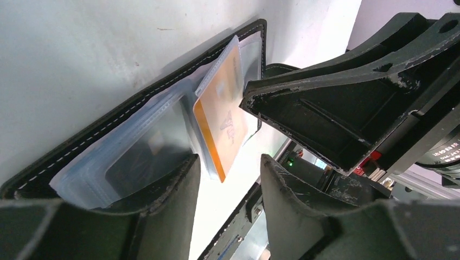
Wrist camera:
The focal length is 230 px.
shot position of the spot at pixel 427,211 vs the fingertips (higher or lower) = lower
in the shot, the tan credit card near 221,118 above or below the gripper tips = above
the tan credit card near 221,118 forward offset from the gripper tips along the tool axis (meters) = 0.022
